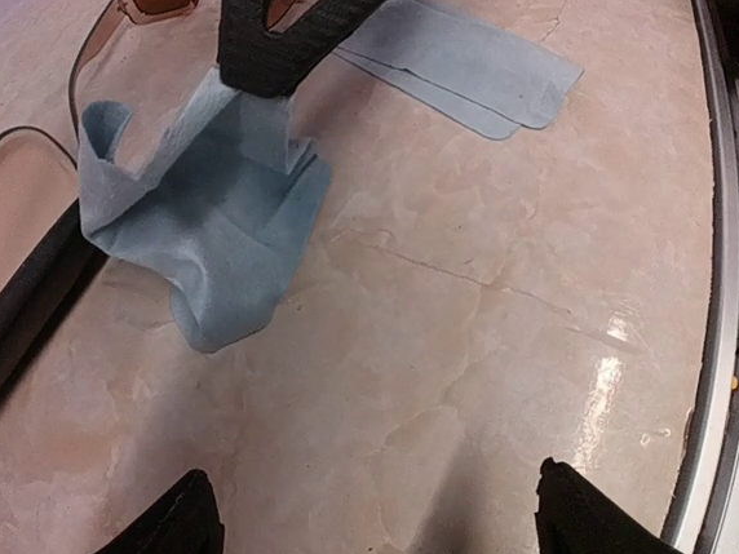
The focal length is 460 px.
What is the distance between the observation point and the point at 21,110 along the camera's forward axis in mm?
260

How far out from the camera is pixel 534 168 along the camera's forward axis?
18.2 centimetres

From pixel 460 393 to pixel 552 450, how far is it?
0.037m

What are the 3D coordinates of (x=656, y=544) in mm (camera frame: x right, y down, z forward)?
(48, 45, 56)

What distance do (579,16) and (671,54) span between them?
2.45 inches

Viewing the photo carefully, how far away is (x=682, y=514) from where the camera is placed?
115 millimetres

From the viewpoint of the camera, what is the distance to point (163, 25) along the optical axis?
10.79 inches

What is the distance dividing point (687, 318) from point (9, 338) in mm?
253

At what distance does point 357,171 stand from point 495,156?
0.196 feet

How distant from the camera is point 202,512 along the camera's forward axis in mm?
86

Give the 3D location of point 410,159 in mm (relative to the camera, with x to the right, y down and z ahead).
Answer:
(17, -50, 190)

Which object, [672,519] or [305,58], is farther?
[672,519]

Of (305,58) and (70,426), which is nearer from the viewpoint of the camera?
(305,58)

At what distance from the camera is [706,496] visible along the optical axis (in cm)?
11.6

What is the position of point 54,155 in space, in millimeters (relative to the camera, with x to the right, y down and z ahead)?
(-153, -58, 179)

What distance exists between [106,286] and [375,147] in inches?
5.29

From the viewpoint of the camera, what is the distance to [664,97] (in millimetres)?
195

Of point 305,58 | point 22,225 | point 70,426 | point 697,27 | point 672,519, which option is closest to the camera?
point 305,58

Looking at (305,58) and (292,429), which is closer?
(305,58)

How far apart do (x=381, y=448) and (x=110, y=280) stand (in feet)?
0.445

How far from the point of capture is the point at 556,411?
139 millimetres

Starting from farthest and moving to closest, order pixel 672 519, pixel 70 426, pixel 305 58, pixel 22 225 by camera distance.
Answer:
1. pixel 22 225
2. pixel 70 426
3. pixel 672 519
4. pixel 305 58

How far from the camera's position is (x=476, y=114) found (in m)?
0.197
